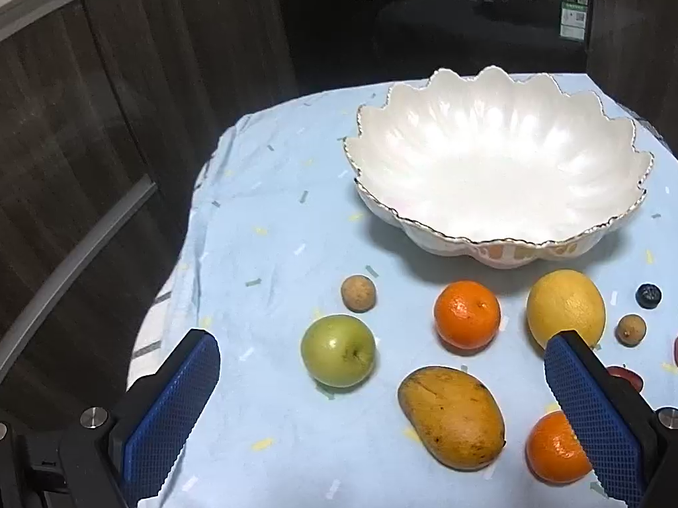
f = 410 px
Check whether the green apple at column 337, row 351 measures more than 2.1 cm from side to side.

yes

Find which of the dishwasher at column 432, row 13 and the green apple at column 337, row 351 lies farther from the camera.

dishwasher

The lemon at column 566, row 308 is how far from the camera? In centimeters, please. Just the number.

23.2

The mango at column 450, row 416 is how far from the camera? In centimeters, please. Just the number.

20.5

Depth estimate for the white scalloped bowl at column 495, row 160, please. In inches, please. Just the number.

16.5

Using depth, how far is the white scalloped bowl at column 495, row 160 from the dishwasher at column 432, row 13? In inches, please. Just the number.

14.7

